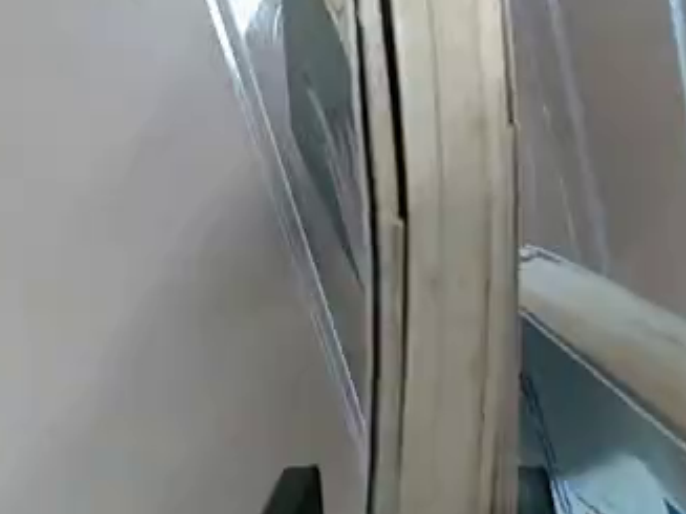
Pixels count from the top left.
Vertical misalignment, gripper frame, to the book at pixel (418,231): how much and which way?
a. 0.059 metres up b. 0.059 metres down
a

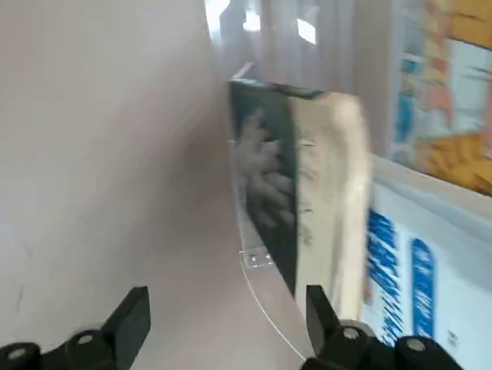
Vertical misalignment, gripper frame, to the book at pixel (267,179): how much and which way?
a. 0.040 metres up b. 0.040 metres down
a

